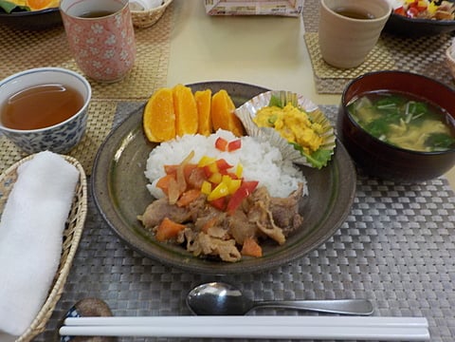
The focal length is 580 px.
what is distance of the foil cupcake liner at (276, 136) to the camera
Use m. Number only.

0.480

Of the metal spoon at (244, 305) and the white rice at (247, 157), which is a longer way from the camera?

white rice

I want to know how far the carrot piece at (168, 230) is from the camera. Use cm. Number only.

41.7

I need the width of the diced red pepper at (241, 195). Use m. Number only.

0.009

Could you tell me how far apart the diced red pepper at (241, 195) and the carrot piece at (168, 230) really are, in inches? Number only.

2.4

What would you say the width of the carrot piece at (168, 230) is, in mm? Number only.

15

